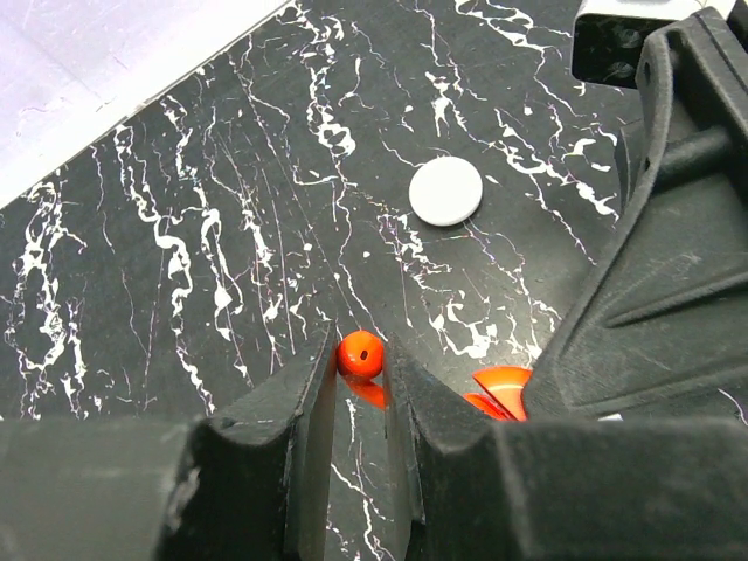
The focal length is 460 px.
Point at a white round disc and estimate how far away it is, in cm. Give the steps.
Position in the image: (448, 186)
Edges: (409, 191), (482, 191)
Apparent size = 482 - 409 = 73 px
Physical size ≈ 4.9 cm
Depth = focal length × physical size / apparent size = 460 × 4.9 / 73 = 30.9 cm
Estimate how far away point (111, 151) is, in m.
0.467
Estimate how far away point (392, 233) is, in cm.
33.1
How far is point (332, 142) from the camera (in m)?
0.376
